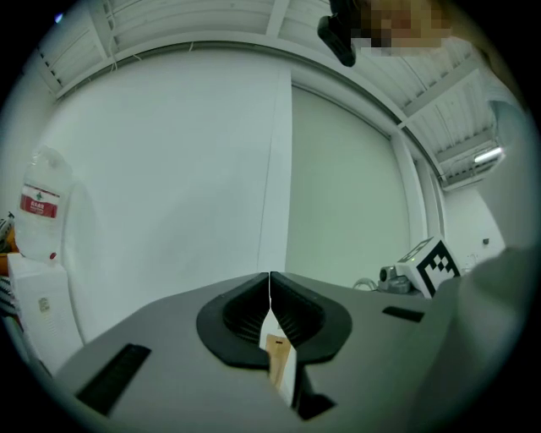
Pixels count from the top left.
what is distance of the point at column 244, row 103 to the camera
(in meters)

0.502 m

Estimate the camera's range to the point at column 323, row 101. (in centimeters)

90.9 cm

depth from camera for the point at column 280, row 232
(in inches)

16.5 in

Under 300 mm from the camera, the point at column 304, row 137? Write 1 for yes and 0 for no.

0

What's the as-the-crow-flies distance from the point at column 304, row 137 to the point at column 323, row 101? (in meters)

0.663 m

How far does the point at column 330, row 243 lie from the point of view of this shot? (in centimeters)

61.8 cm

